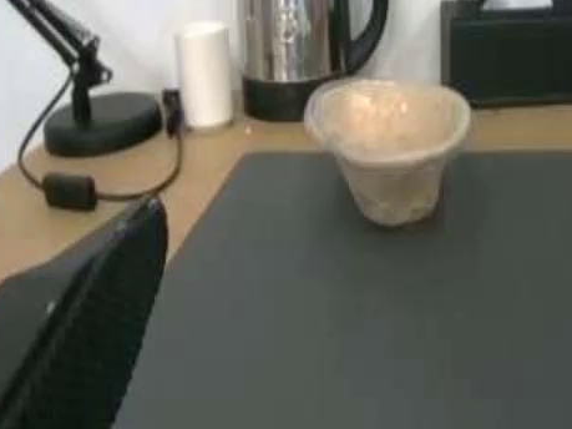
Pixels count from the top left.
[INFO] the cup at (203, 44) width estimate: 6.5 centimetres
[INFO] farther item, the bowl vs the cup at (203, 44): the cup
